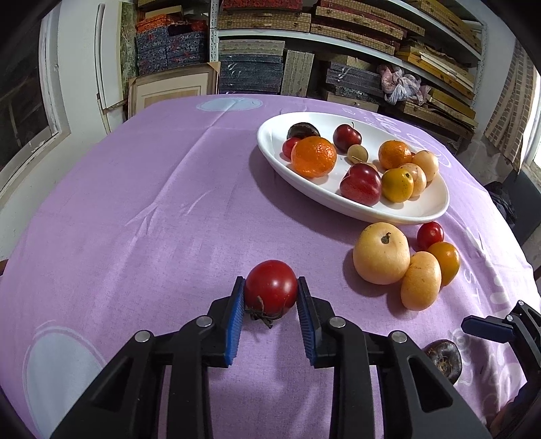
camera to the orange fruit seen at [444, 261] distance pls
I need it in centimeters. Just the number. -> 12.4
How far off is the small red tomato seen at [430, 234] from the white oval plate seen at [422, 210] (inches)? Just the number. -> 2.0
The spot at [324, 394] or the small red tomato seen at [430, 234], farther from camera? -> small red tomato seen at [430, 234]
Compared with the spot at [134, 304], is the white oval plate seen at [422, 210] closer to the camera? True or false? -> False.
